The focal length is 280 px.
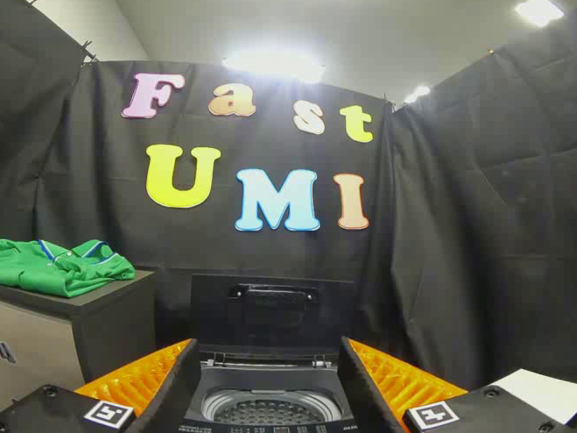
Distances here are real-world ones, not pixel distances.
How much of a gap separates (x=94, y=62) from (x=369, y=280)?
1872 mm

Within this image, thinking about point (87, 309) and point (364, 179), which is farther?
point (364, 179)

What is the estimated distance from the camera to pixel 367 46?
6.295ft

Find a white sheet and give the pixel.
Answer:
(545, 393)

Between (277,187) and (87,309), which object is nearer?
(87,309)

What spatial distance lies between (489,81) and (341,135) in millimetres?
795

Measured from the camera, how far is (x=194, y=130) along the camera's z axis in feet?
3.818

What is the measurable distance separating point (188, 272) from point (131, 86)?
1042 mm

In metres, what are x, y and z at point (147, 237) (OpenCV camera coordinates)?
(-0.555, 0.090, 1.013)

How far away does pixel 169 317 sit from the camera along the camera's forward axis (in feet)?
3.168

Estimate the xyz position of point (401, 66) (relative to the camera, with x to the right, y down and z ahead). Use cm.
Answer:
(105.4, -159.4, 209.1)

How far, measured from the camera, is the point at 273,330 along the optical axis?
55.1 centimetres

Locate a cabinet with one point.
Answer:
(46, 334)

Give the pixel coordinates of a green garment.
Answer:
[35,264]

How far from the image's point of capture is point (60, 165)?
2.881 feet

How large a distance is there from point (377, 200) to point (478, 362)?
93.7 cm

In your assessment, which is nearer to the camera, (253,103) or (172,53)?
(253,103)

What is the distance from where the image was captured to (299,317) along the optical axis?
56.1 cm

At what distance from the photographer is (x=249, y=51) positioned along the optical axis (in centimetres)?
210.9

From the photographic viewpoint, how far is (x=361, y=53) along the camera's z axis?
2014 mm
